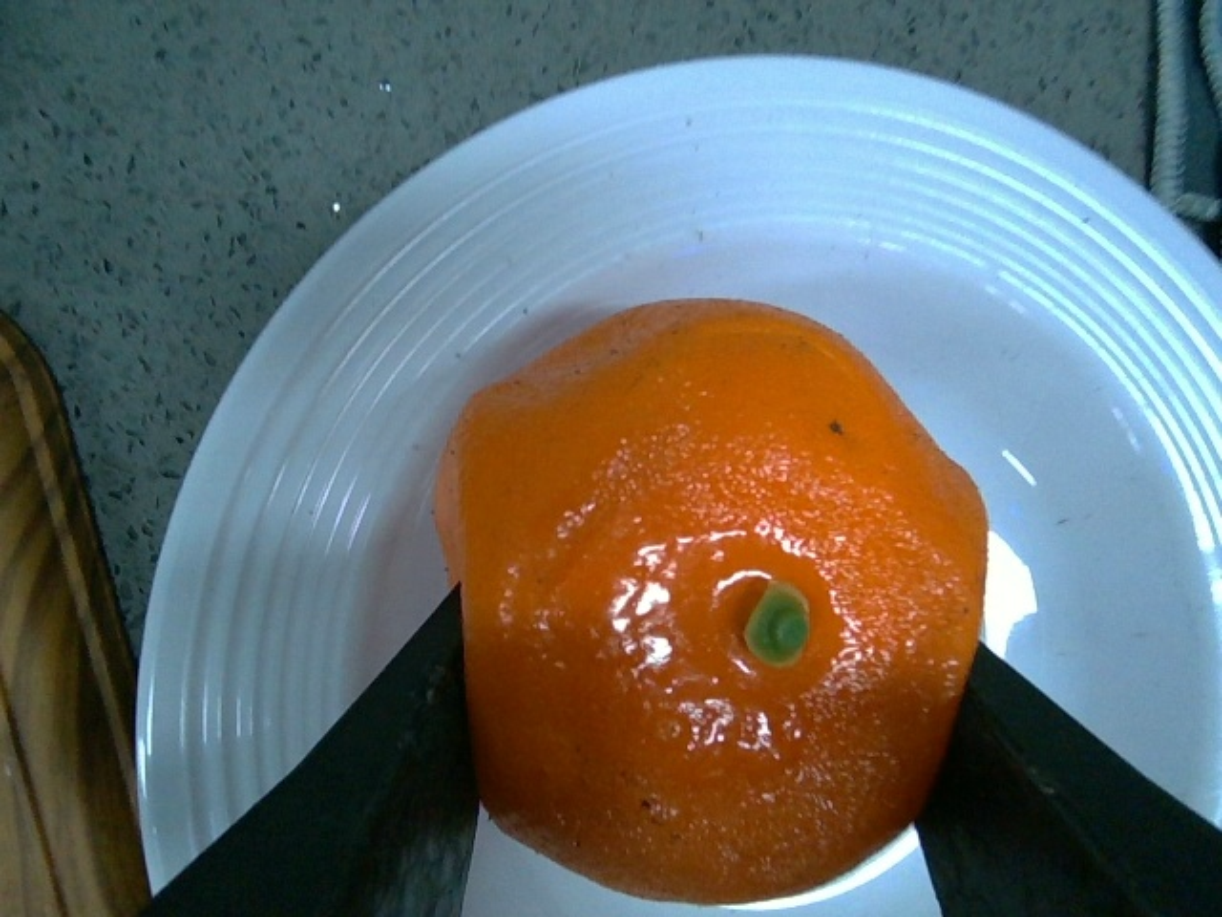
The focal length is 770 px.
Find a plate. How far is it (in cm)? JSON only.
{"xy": [1012, 281], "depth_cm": 15.0}
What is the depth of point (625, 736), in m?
0.074
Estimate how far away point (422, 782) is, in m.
0.069
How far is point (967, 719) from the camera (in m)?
0.078
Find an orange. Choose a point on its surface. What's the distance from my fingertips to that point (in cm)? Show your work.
Where the fingertips would meet: at (687, 608), depth ≈ 10.2 cm
Orange: at (697, 453), depth ≈ 7.4 cm
Forward = object depth - fingertip depth = 7.4 - 10.2 = -2.8 cm
Right of the fingertips ≈ -0.2 cm
Down from the fingertips ≈ -2.0 cm
Straight-line distance = sqrt(forward^2 + right^2 + down^2) = sqrt((-2.8)^2 + (-0.2)^2 + (-2.0)^2) = 3.4 cm
